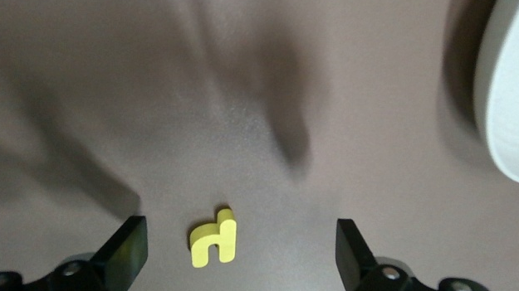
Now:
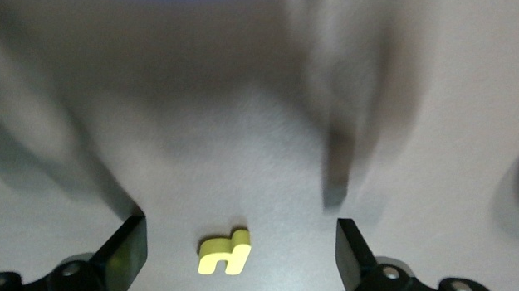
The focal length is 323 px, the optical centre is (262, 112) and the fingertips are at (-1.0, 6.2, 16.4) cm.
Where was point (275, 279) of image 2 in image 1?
[273, 266]
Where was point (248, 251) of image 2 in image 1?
[235, 229]
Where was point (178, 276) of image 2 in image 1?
[173, 271]
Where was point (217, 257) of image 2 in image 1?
[207, 241]
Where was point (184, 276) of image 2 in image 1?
[179, 271]
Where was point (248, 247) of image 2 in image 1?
[234, 223]
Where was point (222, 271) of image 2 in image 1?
[216, 259]
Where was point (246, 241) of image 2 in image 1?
[230, 218]
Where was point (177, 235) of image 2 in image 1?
[164, 225]
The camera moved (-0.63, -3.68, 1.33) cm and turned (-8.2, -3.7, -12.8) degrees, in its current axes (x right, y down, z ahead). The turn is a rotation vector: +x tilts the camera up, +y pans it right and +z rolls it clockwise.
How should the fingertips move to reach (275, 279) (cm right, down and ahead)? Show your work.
Same point in image 1: (273, 266)
Lens distortion: small
Corrected for the turn = (273, 266) rotated by (8.2, 3.7, 12.8) degrees = (265, 214)
Parallax in y = 214 - 279 = -65 px
Pixels from centre = 214 - 112 = 102 px
Depth = (focal length * move down - pixels from centre * move ahead) / parallax = (323 * (-3.68) - 102 * 1.33) / (-65) = (-1188.64 - 135.66) / (-65) = -1324.3 / (-65) = 20.4 cm
Right of the camera: about 0.8 cm
Down from the camera: about 10.7 cm
From the fingertips = (right, down, depth) - fingertips = (0.8, 10.7, 20.4) - (-1.0, 6.2, 16.4) = (1.8, 4.5, 4.0) cm
If I closed now, would that point be between the fingertips? no
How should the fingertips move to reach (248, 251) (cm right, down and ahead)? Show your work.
Same point in image 1: (235, 229)
Lens distortion: small
Corrected for the turn = (235, 229) rotated by (8.2, 3.7, 12.8) degrees = (237, 173)
Parallax in y = 173 - 251 = -78 px
Pixels from centre = 173 - 112 = 61 px
Depth = (focal length * move down - pixels from centre * move ahead) / parallax = (323 * (-3.68) - 61 * 1.33) / (-78) = (-1188.64 - 81.13) / (-78) = -1269.77 / (-78) = 16.3 cm
Right of the camera = (x - centre x) * depth / focal length = (248 - 262) * 16.3 / 323 = -0.7 cm
Down from the camera = (y - centre y) * depth / focal length = (251 - 112) * 16.3 / 323 = 7.0 cm
From the fingertips = (right, down, depth) - fingertips = (-0.7, 7.0, 16.3) - (-1.0, 6.2, 16.4) = (0.3, 0.8, -0.1) cm
If I closed now, would that point be between the fingertips? yes
